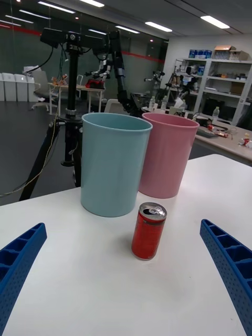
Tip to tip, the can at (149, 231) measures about 11 centimetres.
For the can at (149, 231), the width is 5 centimetres.
